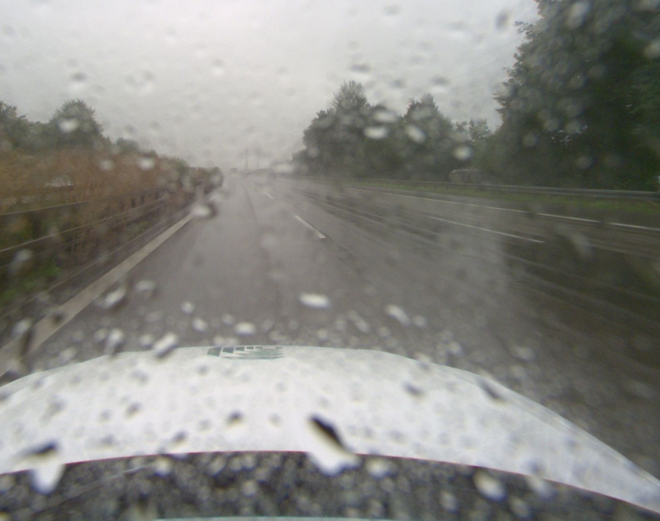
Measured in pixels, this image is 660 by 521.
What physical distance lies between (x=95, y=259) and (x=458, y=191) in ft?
94.0

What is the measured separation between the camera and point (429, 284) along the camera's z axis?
678cm

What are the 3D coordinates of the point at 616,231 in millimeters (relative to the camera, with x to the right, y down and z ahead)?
(6681, -875, 12798)

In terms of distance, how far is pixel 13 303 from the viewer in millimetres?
4703

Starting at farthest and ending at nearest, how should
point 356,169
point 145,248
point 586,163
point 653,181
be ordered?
point 356,169, point 586,163, point 653,181, point 145,248

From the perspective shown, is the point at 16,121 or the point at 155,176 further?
the point at 16,121

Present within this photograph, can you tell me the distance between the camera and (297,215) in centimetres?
1673

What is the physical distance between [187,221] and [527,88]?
2622 cm

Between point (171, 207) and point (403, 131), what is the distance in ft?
157

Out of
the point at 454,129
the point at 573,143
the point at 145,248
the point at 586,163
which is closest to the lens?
the point at 145,248

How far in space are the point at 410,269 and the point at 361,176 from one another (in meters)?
61.7

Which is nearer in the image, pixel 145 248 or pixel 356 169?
pixel 145 248

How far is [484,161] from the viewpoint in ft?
147

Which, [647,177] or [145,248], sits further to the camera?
[647,177]

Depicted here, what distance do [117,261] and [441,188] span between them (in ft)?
102

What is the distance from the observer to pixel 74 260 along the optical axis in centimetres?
690

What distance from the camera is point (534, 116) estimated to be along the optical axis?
2993 cm

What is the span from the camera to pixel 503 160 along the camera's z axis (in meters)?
43.9

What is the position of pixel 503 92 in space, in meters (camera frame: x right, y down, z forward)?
(11.54, -11.52, 33.08)

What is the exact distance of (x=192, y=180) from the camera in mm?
22733

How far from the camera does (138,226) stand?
1069cm

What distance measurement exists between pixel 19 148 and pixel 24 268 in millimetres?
1968

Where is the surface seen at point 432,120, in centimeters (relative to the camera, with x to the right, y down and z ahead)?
(1277, -1814, 6132)
